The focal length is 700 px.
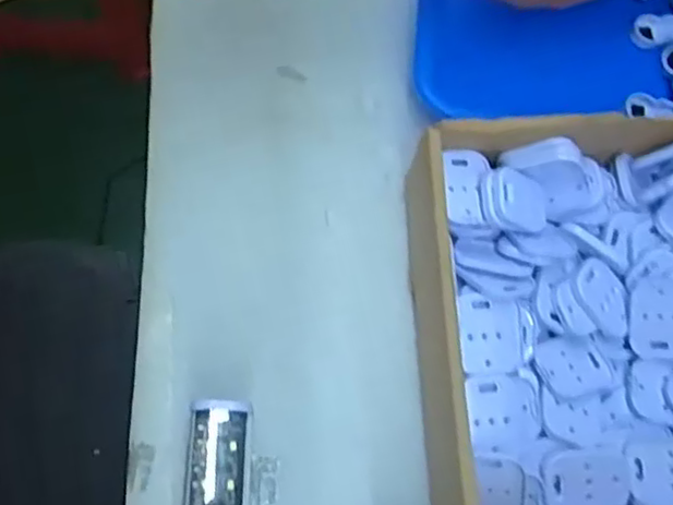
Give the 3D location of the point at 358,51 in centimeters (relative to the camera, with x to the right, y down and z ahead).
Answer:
(1.3, -12.2, 41.8)

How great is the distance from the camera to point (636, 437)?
0.357 m

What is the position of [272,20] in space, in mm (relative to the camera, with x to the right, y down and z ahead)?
(-40, -142, 415)

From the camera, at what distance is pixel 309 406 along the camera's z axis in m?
0.368

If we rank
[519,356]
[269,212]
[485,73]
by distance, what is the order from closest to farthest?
[519,356] → [269,212] → [485,73]

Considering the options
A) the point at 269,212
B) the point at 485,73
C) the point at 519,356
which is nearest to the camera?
the point at 519,356

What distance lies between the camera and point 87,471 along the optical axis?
1.385 feet

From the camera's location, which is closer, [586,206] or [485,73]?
[586,206]

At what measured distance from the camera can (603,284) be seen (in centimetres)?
37.7

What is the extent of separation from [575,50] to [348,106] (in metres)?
0.154

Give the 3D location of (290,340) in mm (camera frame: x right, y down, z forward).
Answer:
(-25, 45, 372)

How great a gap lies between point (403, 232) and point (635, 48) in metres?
0.194

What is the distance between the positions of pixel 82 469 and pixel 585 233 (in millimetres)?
315

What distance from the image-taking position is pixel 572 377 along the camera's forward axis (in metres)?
0.366

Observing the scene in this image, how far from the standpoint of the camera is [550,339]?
374 mm

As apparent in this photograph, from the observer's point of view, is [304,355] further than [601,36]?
No

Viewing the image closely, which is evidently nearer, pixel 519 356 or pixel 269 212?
pixel 519 356

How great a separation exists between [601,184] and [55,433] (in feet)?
1.100

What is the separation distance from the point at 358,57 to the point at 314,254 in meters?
0.126

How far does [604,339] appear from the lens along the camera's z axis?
1.243 ft

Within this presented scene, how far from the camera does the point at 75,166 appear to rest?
124.4cm

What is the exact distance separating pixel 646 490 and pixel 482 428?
82 millimetres

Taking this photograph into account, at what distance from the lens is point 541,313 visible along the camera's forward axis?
368 mm
